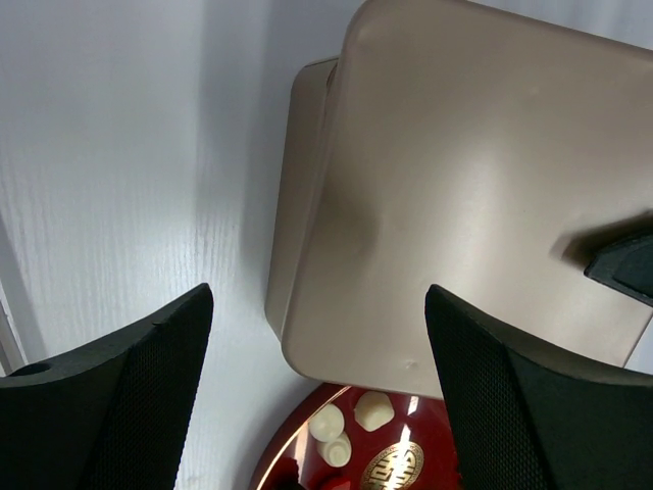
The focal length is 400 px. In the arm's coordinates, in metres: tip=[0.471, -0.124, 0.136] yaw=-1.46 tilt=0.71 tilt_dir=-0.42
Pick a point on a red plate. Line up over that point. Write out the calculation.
Red plate: at (409, 453)
Going straight down, the gripper lands at: (245, 229)
Gap right in the image ≈ 0.146 m
Gap up in the image ≈ -0.236 m
Image right, in the arm's axes = (cos(yaw), sin(yaw)) = (cos(-1.46), sin(-1.46)) = (0.111, -0.994)
Image up, in the arm's axes = (-sin(yaw), cos(yaw)) = (0.994, 0.111)
Move = gap right × image right + gap up × image up = 0.146 × (0.111, -0.994) + (-0.236) × (0.994, 0.111) = (-0.218, -0.171) m
Goal = tip + move = (0.471, -0.124) + (-0.218, -0.171) = (0.253, -0.295) m
Length of the move = √((-0.218)² + (-0.171)²) = 0.277 m
Lined up before moving (within 0.02 m)? 0.277 ≥ 0.02, so no
